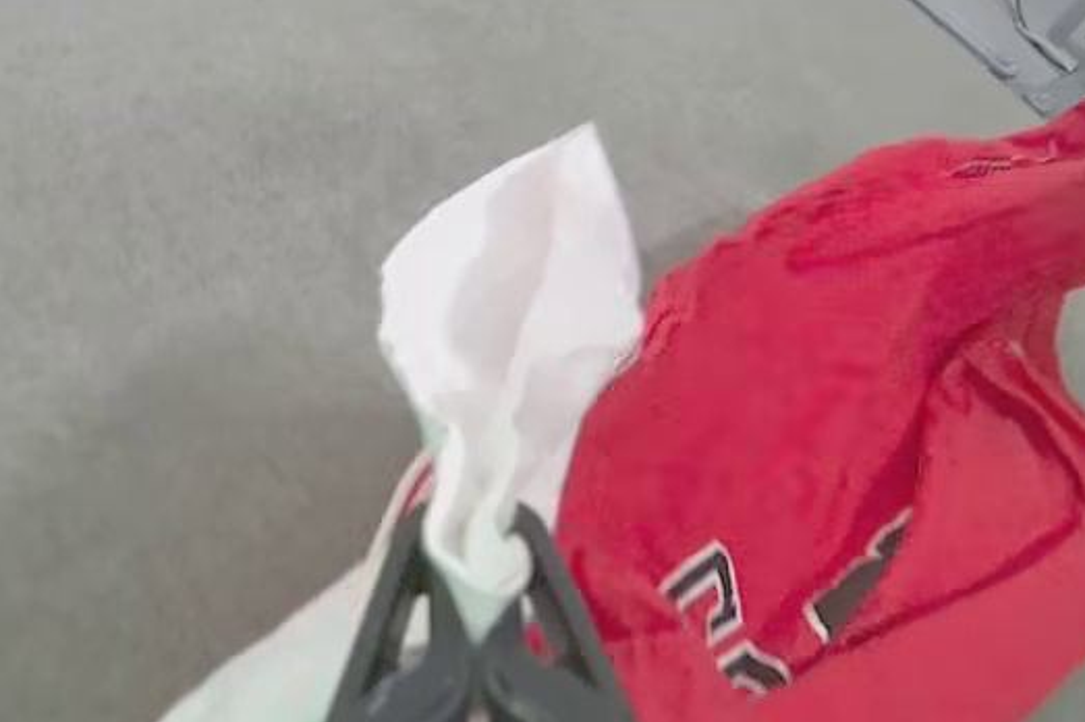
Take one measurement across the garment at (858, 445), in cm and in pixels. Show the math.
Physical span ≈ 18.9 cm
Endpoints: (676, 272), (1084, 659)
Span in pixels = √((1084 − 676)² + (659 − 272)²) = 562 px
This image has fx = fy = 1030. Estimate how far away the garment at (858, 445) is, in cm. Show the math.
Depth = focal length × physical span ÷ span in pixels = 1030 × 18.9 ÷ 562 = 34.6 cm
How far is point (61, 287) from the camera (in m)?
0.278
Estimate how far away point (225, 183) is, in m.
0.321
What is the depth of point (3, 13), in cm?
34.4
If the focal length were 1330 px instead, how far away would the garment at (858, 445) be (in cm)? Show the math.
Depth = focal length × physical span ÷ span in pixels = 1330 × 18.9 ÷ 562 = 44.7 cm
